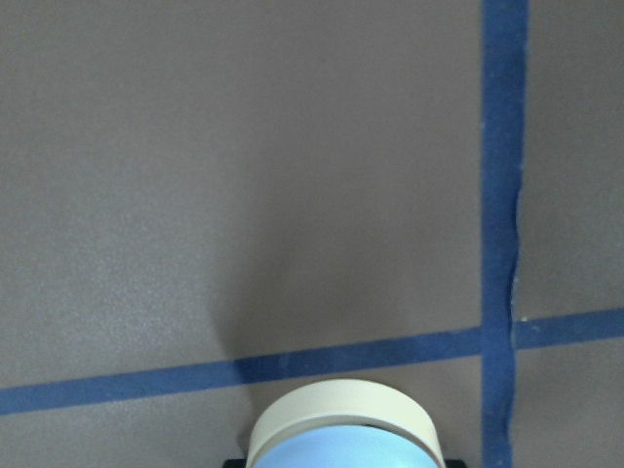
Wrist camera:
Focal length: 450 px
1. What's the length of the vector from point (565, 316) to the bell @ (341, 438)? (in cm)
Approximately 8cm.
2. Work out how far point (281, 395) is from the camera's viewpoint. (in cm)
It's about 15cm away.
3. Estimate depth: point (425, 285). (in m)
Point (425, 285) sits about 0.13m away.
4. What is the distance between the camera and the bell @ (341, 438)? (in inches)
I'd estimate 5in.
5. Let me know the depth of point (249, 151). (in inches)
Point (249, 151) sits about 5in away.
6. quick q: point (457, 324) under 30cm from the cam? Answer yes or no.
Yes
